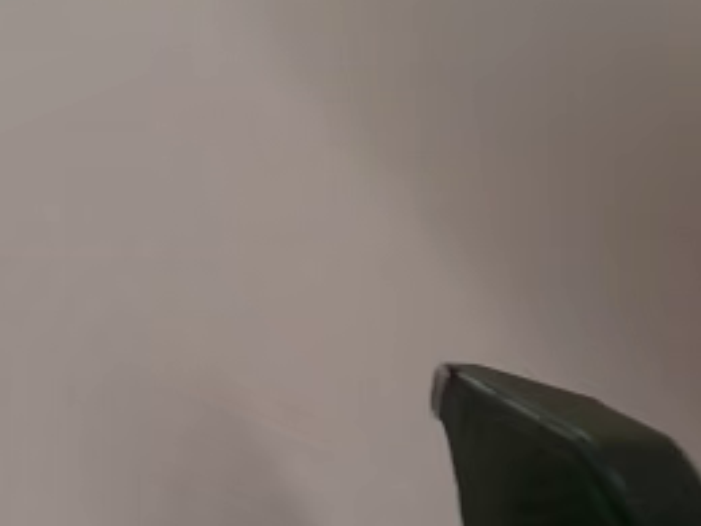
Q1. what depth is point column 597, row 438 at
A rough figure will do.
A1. Close to 8cm.

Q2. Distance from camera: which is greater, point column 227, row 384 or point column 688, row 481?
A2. It's point column 227, row 384.

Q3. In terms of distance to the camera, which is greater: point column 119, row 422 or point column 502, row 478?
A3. Point column 119, row 422 is the more distant one.

